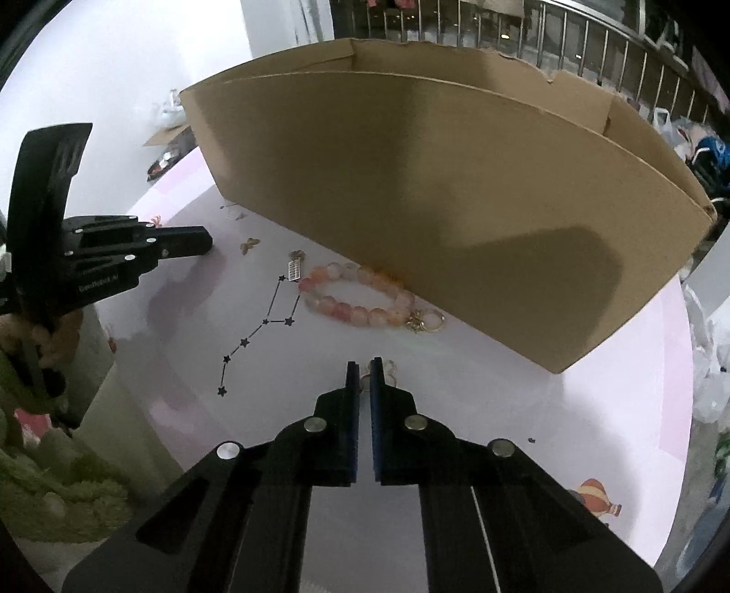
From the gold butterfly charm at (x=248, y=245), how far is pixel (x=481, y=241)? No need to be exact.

162 millimetres

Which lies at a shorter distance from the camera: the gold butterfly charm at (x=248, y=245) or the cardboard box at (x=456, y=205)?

the cardboard box

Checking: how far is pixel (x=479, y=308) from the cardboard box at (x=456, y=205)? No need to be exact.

57 millimetres

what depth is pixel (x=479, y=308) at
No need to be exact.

130 millimetres

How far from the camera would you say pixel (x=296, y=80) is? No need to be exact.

87 millimetres

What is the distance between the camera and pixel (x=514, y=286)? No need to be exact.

104 millimetres

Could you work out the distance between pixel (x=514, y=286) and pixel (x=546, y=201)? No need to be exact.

44 millimetres

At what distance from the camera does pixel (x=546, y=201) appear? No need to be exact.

68 millimetres

